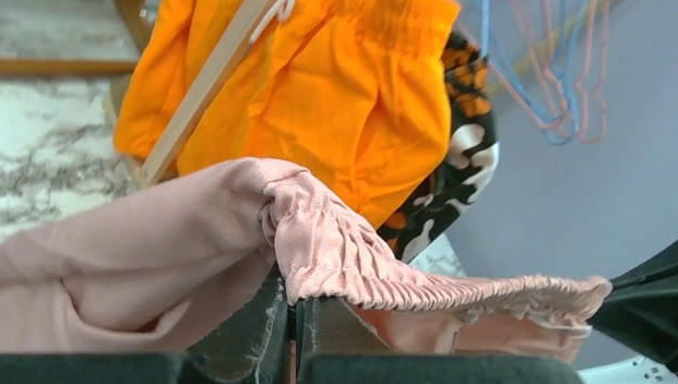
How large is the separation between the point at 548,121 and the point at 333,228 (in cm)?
81.3

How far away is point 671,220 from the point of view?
722mm

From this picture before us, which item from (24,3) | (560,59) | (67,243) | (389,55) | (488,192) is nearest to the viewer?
(67,243)

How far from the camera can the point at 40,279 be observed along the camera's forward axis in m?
0.183

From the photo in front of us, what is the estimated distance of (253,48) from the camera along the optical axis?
0.407 m

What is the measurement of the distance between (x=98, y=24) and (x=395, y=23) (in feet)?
1.784

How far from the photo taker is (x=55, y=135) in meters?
0.549

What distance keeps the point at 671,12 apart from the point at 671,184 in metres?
0.252

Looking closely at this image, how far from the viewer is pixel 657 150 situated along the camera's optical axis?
730 millimetres

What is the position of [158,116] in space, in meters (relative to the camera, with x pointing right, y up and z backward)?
(-0.208, 0.087, -0.540)

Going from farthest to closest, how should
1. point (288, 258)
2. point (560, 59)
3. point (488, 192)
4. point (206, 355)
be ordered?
point (488, 192), point (560, 59), point (288, 258), point (206, 355)

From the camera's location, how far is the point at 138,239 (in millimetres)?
166

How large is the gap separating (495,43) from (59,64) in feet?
2.365

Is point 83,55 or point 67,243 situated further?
point 83,55

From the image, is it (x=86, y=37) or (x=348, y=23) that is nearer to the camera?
(x=348, y=23)

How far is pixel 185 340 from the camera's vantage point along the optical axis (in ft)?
0.588

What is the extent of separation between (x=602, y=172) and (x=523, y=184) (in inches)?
5.27

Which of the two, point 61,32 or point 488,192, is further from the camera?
point 488,192

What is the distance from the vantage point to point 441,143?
0.318m

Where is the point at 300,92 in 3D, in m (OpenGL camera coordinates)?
(-0.030, 0.078, -0.375)

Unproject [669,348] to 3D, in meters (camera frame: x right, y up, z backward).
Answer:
(0.228, -0.108, -0.325)

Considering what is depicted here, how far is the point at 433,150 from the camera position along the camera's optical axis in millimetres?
321

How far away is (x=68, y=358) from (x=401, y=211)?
351 mm
